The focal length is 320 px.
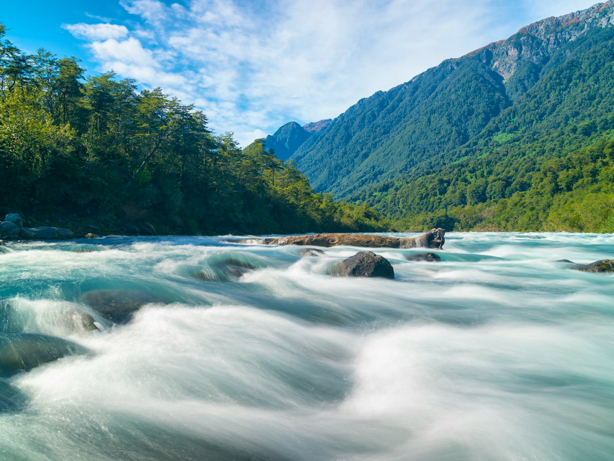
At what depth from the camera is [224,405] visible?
11.4ft

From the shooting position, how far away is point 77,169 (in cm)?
2408

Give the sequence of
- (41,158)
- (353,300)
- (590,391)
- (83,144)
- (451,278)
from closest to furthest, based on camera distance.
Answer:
(590,391) → (353,300) → (451,278) → (41,158) → (83,144)

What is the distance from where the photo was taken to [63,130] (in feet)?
72.4

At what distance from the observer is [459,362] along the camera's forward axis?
475 centimetres

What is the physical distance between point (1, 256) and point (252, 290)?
8.88 meters

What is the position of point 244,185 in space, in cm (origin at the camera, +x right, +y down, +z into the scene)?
(-944, -680, 4870)

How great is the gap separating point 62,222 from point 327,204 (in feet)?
173

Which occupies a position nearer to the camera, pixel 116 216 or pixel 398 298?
pixel 398 298

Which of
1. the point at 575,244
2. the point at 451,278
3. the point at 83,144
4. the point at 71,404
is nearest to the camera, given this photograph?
the point at 71,404

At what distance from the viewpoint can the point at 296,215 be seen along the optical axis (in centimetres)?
5886

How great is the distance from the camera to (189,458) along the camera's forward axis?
2.51 m

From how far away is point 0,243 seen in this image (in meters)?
13.7

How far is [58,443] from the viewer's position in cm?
255

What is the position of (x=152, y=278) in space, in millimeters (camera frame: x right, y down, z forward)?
(-4198, 1307, 8774)

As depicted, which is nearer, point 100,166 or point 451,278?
point 451,278

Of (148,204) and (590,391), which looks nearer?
(590,391)

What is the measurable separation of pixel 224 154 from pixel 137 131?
1529 cm

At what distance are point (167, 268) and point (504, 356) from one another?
9.61 meters

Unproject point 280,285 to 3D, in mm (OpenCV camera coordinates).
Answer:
(-794, 1644, 9511)

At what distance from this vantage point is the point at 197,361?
427 cm

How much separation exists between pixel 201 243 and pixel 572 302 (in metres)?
20.0

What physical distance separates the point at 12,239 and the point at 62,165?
31.7 ft
